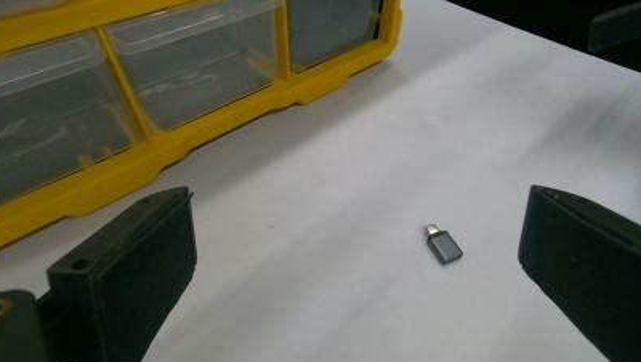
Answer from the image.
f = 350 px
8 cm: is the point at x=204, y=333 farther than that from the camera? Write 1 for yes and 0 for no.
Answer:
1
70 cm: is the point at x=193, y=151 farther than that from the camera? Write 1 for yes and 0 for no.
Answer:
0
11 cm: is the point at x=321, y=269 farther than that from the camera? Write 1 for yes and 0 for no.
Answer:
1
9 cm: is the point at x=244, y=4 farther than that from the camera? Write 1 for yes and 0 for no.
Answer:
1
